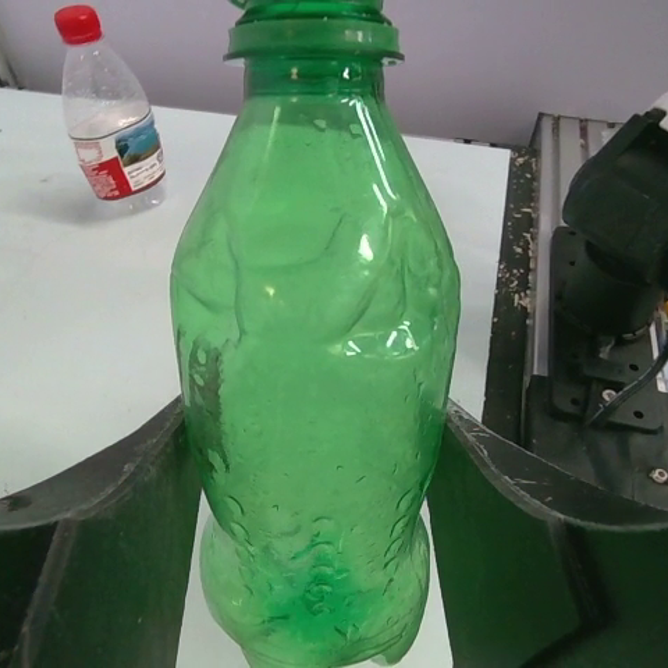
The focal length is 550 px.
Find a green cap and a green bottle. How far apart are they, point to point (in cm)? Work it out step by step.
Green cap: pixel (288, 28), depth ~ 9.8 cm
Green bottle: pixel (313, 277), depth ~ 10.1 cm
Gap across the image ~ 4.5 cm
Depth gap = 10.1 - 9.8 = 0.3 cm
Distance = sqrt(gap across the image**2 + depth gap**2) = sqrt(4.5**2 + 0.3**2) = 4.5 cm
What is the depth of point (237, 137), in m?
0.109
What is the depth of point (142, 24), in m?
0.658
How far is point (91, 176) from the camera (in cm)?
48.1
